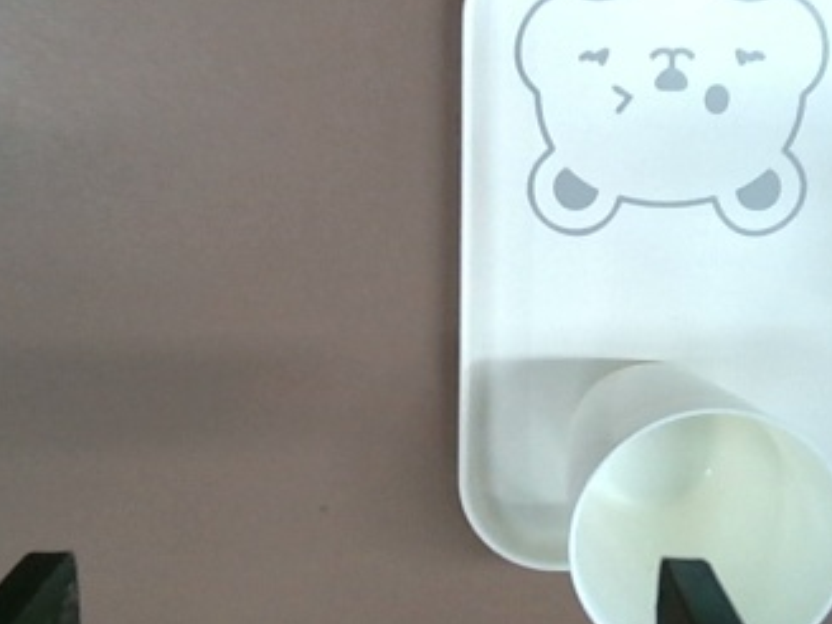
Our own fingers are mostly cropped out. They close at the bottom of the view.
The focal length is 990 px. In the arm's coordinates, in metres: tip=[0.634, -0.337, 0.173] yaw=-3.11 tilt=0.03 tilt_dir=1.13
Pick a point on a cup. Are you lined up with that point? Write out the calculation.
Cup: at (683, 470)
Going straight down, the gripper lands at: (407, 356)
Gap right in the picture ≈ 0.097 m
Gap up in the picture ≈ -0.042 m
Picture right, in the arm's axes = (cos(yaw), sin(yaw)) = (cos(-3.11), sin(-3.11)) = (-1.000, -0.032)
Picture up, in the arm's axes = (-sin(yaw), cos(yaw)) = (0.032, -1.000)
Move = gap right × picture right + gap up × picture up = 0.097 × (-1.000, -0.032) + (-0.042) × (0.032, -1.000) = (-0.098, 0.039) m
New position = tip + move = (0.634, -0.337) + (-0.098, 0.039) = (0.536, -0.298) m
Length of the move = √((-0.098)² + 0.039²) = 0.105 m
Lined up (within 0.02 m)? 0.105 ≥ 0.02, so no
